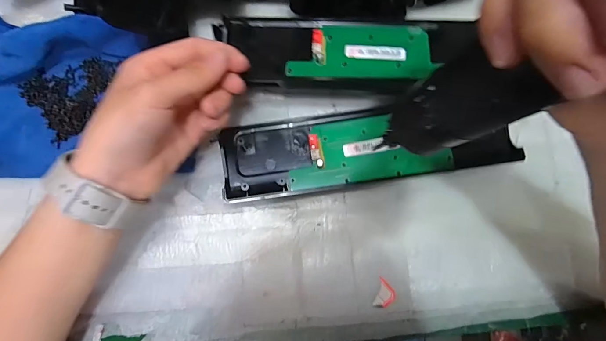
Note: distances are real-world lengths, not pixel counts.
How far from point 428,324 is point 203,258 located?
0.190 meters

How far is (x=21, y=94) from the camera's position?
31.7cm

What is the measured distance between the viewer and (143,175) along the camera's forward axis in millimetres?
226

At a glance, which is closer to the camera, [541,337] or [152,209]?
[152,209]

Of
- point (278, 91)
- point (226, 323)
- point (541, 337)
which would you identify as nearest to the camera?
point (226, 323)

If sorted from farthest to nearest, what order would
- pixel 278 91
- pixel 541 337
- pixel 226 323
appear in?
pixel 541 337 > pixel 278 91 > pixel 226 323

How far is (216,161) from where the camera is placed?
0.308 meters

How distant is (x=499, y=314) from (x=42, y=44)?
1.444ft

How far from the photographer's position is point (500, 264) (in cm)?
29.2

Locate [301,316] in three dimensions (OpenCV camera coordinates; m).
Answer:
(-0.001, 0.117, 0.281)

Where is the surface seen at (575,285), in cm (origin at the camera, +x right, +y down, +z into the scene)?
(22.1, 9.3, 28.4)

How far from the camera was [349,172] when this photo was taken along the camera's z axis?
29.5 centimetres

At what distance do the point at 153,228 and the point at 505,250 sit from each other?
0.297 metres

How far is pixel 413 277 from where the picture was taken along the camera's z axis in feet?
0.948

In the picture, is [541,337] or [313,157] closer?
[313,157]

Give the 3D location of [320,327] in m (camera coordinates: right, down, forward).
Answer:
(0.014, 0.126, 0.281)

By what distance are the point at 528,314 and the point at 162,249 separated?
0.302 meters

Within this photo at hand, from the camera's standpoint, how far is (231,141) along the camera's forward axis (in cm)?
30.3

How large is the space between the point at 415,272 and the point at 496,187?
0.100 metres

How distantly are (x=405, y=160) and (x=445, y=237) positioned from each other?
0.073 metres

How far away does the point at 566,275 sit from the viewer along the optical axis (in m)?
0.287

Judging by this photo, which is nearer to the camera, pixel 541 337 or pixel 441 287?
pixel 441 287

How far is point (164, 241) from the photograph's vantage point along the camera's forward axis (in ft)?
0.953
